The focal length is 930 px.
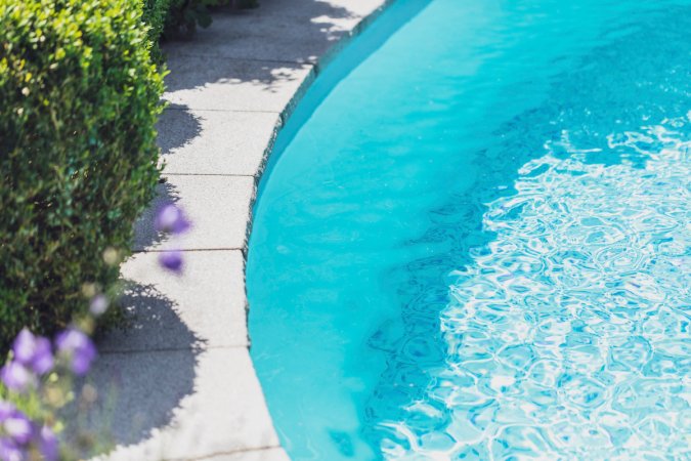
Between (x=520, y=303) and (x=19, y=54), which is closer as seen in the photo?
(x=19, y=54)

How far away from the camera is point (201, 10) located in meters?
9.17

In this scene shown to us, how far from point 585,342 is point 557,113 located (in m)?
3.89

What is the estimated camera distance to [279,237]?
6.40m

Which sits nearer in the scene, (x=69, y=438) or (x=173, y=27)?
(x=69, y=438)

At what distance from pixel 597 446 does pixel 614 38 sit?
24.2ft

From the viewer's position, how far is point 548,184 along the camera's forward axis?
7238 millimetres

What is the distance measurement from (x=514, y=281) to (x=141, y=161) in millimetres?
2709

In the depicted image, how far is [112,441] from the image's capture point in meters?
3.61

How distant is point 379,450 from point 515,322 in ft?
4.49

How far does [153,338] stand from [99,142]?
964 mm

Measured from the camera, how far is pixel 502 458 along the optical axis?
442 cm

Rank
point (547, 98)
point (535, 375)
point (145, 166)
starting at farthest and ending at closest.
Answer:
point (547, 98), point (535, 375), point (145, 166)

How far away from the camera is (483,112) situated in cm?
873

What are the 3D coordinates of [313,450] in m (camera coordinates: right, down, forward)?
(-0.15, 1.05, 4.45)

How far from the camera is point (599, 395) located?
485 centimetres

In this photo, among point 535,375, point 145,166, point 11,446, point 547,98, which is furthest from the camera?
point 547,98

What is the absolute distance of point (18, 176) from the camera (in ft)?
12.2

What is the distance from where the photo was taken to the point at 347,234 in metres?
6.50

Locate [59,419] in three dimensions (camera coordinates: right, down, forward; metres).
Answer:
(-1.13, 0.74, 3.68)

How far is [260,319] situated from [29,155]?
2041 millimetres

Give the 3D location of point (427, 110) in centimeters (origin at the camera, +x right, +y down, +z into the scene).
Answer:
(76, -112, 870)
